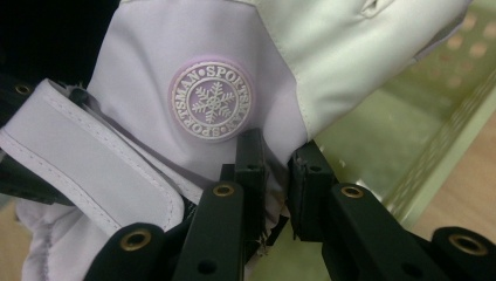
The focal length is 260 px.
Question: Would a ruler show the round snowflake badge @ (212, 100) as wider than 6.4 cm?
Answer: no

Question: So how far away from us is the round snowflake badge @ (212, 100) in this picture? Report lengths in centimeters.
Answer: The round snowflake badge @ (212, 100) sits about 8.4 cm away.

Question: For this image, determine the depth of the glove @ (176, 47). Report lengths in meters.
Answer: 0.081 m.

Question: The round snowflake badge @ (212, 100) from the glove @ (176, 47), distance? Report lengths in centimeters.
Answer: They're about 2.0 cm apart.

